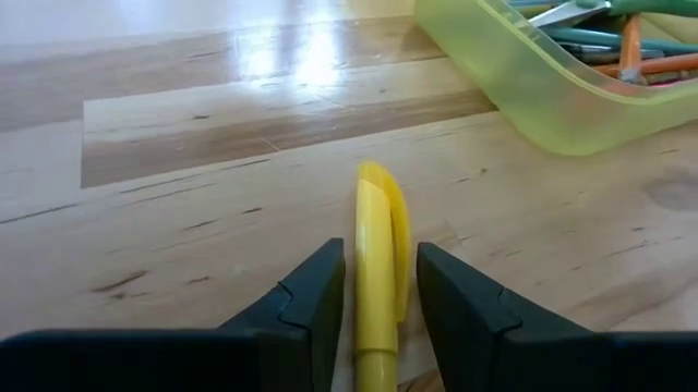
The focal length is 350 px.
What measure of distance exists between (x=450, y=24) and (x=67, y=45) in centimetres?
17.4

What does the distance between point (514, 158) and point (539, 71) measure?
0.03 meters

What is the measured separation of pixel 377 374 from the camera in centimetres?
8.8

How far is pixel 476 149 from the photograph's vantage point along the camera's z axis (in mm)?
144

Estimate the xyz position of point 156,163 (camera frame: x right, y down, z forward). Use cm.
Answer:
(-6.8, -1.2, 12.3)

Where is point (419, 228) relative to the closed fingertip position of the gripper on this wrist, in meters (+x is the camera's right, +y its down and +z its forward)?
(0.013, -0.009, 0.011)

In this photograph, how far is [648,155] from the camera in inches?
6.02

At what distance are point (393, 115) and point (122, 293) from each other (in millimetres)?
115

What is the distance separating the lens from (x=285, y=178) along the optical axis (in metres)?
0.13

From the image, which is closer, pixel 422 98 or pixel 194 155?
pixel 194 155

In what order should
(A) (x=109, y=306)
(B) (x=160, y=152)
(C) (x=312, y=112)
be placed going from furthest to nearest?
(C) (x=312, y=112) → (B) (x=160, y=152) → (A) (x=109, y=306)

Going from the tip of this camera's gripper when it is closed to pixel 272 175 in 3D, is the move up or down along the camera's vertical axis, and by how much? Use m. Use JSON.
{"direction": "up", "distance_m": 0.027}

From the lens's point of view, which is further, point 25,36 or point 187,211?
point 25,36

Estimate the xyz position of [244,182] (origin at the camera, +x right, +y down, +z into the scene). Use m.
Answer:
(-0.037, -0.006, 0.123)

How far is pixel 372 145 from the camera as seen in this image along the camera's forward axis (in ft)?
0.46

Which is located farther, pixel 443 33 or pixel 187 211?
pixel 443 33

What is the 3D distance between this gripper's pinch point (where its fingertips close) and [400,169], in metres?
0.04

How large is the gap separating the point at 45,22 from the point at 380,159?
166 millimetres

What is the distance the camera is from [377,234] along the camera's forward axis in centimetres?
10.8

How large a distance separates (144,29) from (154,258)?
121mm

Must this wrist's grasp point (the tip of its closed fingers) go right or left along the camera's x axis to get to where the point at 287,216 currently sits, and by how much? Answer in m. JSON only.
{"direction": "left", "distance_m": 0.031}

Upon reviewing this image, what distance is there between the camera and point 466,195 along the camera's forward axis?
130 millimetres

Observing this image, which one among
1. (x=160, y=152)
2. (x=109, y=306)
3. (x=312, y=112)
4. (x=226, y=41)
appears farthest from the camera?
(x=226, y=41)

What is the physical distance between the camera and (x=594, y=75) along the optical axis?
0.13 metres

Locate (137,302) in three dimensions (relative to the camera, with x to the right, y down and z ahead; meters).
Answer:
(-0.059, 0.028, 0.097)

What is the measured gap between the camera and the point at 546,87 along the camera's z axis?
0.13 meters

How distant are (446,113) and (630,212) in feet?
0.26
